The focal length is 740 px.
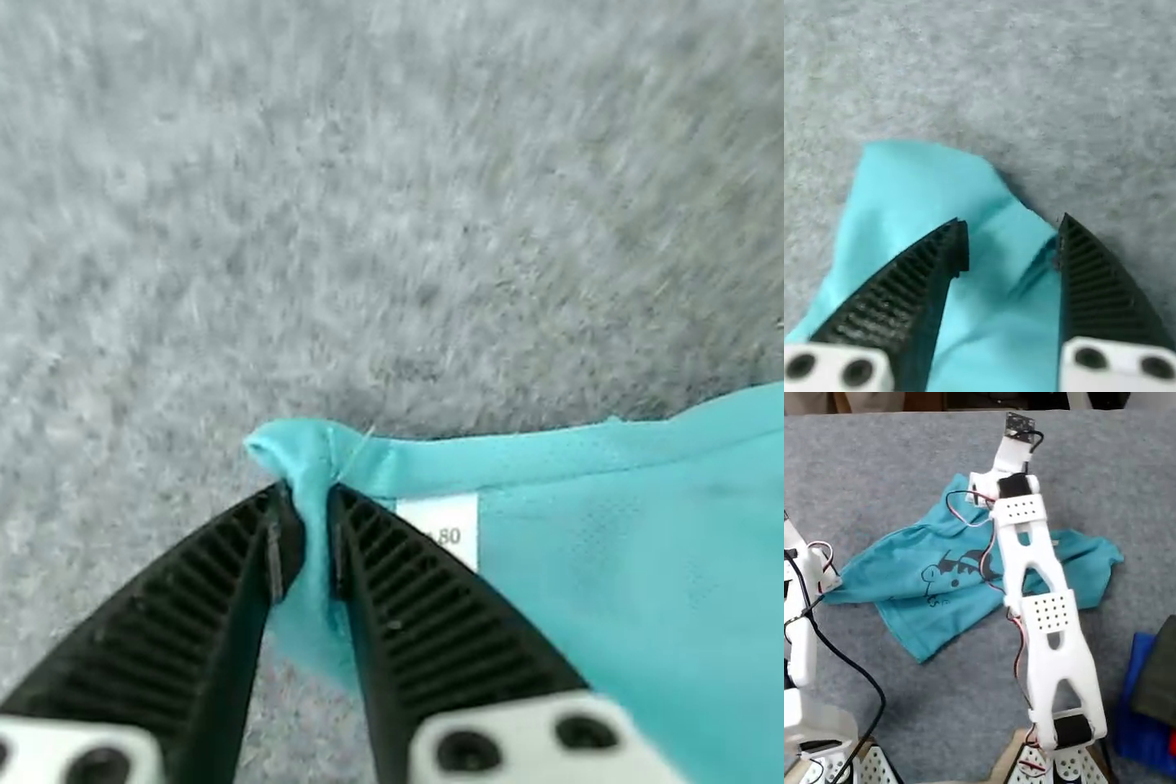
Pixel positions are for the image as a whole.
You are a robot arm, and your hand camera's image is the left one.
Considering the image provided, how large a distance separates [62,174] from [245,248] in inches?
1.25

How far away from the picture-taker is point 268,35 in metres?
0.119

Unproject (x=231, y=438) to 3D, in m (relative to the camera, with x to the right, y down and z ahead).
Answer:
(-0.029, 0.008, 0.131)

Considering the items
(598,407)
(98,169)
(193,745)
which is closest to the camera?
(193,745)

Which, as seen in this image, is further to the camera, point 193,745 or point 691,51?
point 691,51

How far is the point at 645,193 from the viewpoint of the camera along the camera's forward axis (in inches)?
5.30

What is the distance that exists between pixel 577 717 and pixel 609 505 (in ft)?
0.213

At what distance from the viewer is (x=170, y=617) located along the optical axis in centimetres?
9.3

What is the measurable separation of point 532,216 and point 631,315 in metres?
0.026

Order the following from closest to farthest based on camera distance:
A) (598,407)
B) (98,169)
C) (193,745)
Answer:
(193,745) < (98,169) < (598,407)

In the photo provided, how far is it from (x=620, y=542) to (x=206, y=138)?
10.2 cm

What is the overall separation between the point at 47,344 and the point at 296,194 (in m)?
0.049

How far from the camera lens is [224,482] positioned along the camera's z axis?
133 mm

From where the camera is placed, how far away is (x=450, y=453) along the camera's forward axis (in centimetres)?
13.5

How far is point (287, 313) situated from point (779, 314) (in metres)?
0.090

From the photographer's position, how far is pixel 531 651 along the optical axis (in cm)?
9.0

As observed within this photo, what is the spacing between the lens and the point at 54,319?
12.3 cm

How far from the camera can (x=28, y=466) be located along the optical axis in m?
0.127

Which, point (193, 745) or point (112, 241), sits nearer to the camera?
point (193, 745)

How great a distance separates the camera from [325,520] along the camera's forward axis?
127mm

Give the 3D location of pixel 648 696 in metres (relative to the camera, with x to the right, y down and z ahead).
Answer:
(0.048, 0.057, 0.145)

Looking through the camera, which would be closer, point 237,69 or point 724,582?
point 237,69

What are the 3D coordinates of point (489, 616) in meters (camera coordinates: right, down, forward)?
(0.012, 0.028, 0.096)
